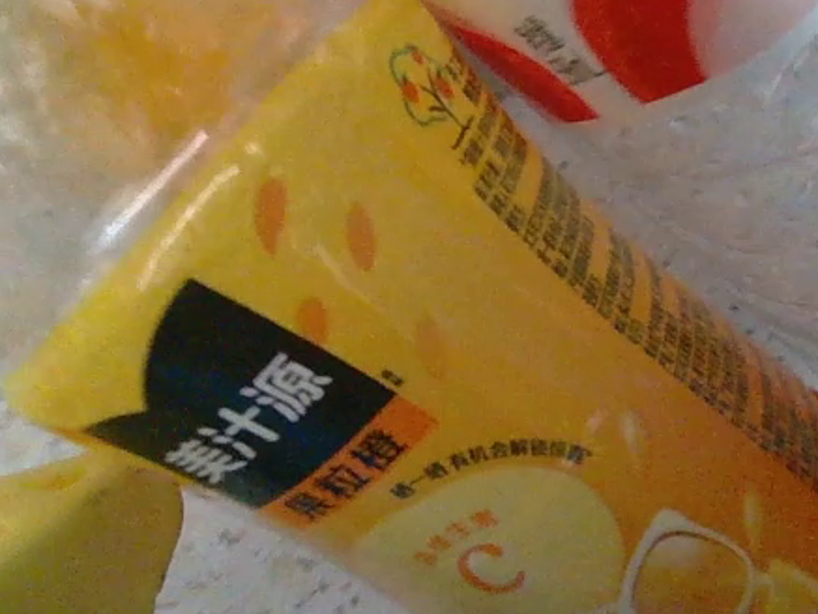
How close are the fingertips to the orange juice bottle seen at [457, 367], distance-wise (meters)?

About 0.031 meters.

